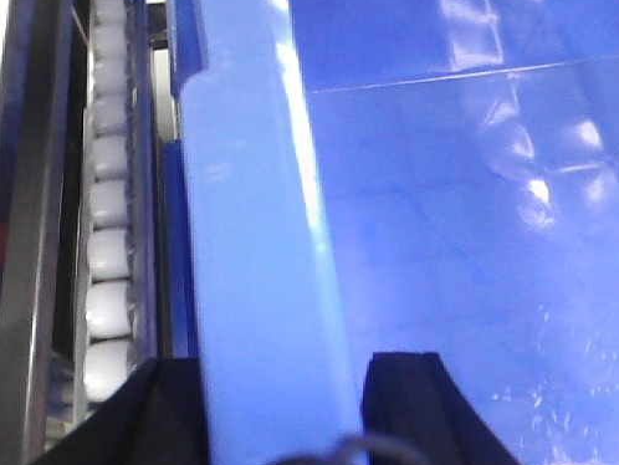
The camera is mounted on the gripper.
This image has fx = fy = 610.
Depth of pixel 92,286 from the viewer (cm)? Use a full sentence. Pixel 92,286 lies at roughly 36.8 centimeters from the camera.
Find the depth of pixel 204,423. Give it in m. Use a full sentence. The distance between the lens and pixel 204,423 is 0.090 meters.
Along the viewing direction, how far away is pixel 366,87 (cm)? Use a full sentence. The z-distance from the camera to pixel 366,87 is 30.6 centimeters.
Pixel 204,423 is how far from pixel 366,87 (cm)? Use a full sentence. The Euclidean distance from pixel 366,87 to pixel 204,423 measures 24.2 centimeters.
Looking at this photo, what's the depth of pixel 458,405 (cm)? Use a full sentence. From the lens, pixel 458,405 is about 9.1 centimeters away.
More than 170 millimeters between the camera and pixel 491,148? yes
